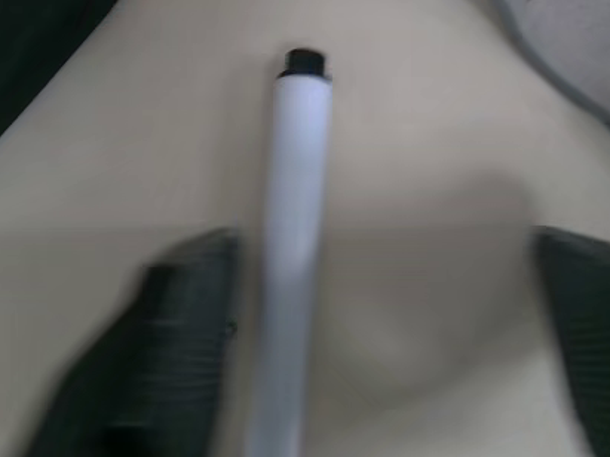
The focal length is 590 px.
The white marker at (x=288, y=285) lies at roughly 0.102 m from the camera.
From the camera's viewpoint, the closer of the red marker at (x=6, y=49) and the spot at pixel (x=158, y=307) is the spot at pixel (x=158, y=307).
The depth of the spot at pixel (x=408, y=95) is 0.109 m.
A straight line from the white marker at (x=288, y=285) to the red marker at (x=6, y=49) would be 0.064 m long.
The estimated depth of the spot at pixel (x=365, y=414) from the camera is 0.104 m.
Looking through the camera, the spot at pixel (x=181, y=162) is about 0.110 m away.
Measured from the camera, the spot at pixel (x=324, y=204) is 0.106 m away.
